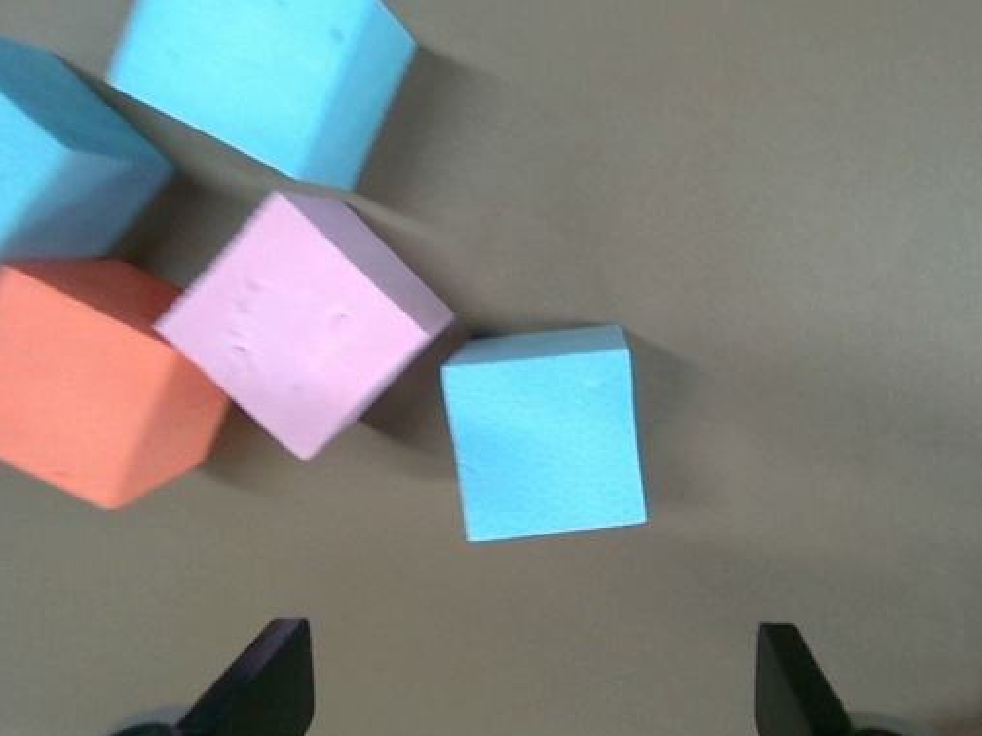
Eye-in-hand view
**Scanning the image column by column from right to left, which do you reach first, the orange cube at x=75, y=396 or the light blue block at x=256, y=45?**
the light blue block

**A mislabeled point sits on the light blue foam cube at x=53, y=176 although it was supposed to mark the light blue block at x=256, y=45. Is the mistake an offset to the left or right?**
left

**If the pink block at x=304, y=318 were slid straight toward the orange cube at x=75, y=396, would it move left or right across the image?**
left

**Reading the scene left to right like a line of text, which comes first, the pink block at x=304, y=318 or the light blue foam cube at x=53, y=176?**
the light blue foam cube

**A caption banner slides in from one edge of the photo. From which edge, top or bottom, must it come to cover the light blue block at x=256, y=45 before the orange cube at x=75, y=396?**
top

